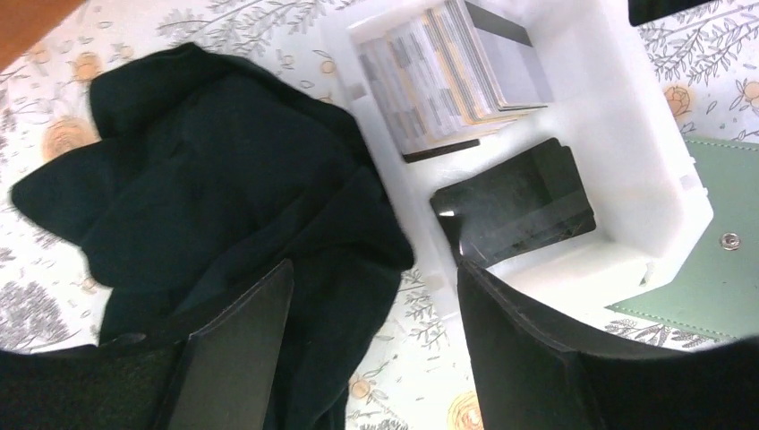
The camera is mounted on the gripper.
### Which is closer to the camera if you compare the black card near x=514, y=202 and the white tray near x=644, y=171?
The white tray

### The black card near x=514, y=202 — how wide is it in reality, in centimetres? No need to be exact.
6 centimetres

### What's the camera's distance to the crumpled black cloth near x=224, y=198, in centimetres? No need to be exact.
18 centimetres

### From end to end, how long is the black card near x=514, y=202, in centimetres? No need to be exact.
9 centimetres

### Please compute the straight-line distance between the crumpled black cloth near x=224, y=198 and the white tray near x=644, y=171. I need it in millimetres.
195 millimetres

